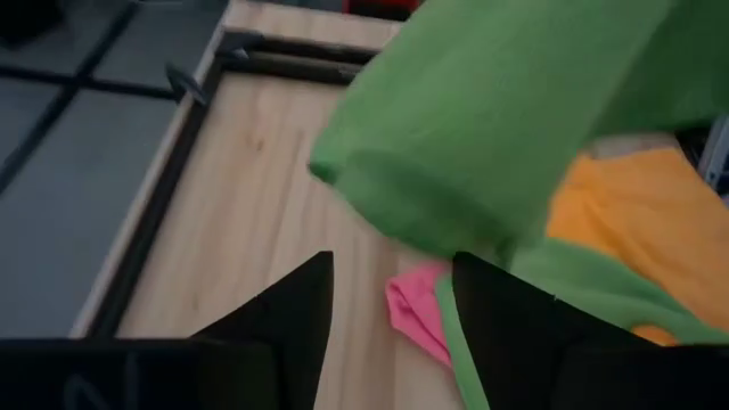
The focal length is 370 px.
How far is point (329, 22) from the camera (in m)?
0.644
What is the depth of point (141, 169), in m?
1.400
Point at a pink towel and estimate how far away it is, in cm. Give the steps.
Location: (411, 286)
Edges: (391, 317), (440, 314)
Size in pixels = √((440 - 391)² + (317 - 314)²) = 49 px
Actual size ≈ 4.9 cm
Distance from the camera = focal length × actual size / size in pixels = 370 × 4.9 / 49 = 37.0 cm
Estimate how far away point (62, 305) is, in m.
1.118
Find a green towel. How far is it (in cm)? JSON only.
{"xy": [573, 272], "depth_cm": 43.0}
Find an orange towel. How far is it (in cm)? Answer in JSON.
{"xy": [636, 208], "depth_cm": 49.2}
